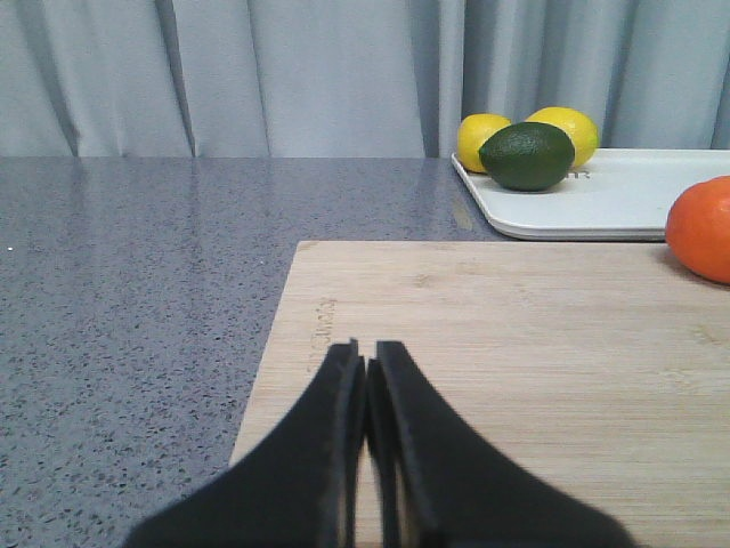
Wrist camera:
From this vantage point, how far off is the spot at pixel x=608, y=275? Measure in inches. 13.4 in
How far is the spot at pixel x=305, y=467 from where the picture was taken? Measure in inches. 2.8 in
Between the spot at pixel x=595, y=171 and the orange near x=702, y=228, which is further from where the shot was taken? The spot at pixel x=595, y=171
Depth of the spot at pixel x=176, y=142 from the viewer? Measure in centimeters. 67.3 cm
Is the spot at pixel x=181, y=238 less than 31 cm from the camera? Nope
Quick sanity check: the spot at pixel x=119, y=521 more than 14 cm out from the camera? Yep
